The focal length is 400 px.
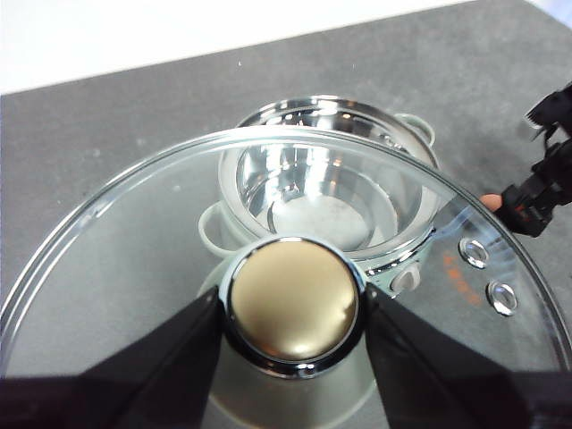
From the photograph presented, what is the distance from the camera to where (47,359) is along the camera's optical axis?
422 millimetres

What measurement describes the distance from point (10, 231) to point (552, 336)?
0.587 metres

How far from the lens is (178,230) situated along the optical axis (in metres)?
0.507

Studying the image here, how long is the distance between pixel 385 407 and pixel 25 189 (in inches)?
23.95

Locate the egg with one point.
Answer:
[491, 201]

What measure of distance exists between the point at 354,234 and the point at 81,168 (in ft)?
1.373

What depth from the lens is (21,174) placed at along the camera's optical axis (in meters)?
0.579

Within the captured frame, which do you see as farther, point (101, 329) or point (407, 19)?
point (407, 19)

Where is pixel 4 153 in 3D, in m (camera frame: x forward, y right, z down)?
(0.603, -0.427, -0.092)

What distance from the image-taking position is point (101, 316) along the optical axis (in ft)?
1.492

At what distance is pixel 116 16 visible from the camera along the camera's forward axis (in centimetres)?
66.5

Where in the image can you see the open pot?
[304,197]

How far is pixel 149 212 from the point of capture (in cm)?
51.7

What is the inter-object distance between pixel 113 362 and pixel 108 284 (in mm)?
435

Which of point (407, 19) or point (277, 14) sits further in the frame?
point (407, 19)

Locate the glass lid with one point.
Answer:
(135,242)

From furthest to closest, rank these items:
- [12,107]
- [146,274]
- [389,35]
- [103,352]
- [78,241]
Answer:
[389,35] → [12,107] → [146,274] → [103,352] → [78,241]

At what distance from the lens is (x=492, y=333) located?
45.4cm

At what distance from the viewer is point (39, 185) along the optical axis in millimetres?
569

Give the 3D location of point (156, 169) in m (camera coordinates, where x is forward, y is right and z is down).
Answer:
(0.200, -0.067, -0.023)
